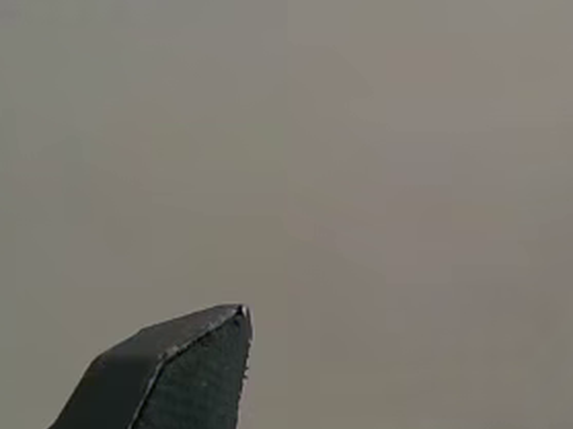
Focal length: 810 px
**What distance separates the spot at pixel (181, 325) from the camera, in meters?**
roughly 0.092 m

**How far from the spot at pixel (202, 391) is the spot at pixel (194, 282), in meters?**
roughly 0.170 m

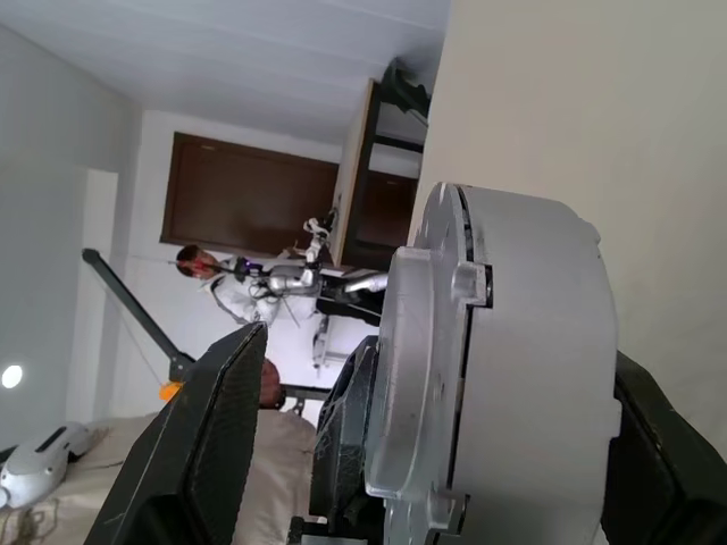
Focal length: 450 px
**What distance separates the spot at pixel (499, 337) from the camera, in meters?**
roughly 0.068 m

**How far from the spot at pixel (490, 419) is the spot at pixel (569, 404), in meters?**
roughly 0.012 m

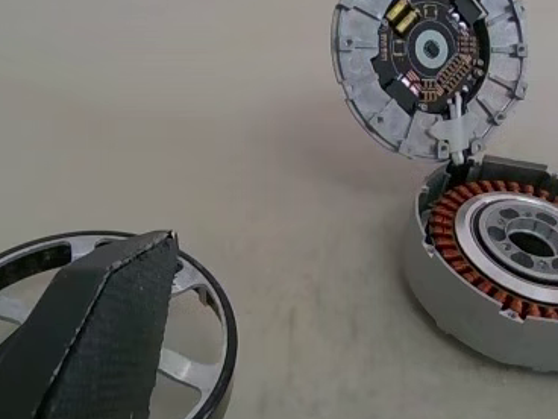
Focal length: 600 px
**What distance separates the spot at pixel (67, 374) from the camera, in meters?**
roughly 0.064 m

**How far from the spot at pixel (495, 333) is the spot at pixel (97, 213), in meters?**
roughly 0.156 m

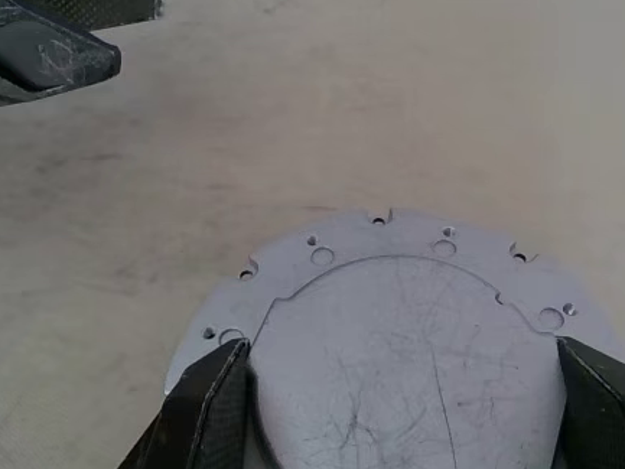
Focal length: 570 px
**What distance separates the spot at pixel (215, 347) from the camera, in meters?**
roughly 0.106 m

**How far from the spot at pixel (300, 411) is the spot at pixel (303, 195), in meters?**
roughly 0.097 m

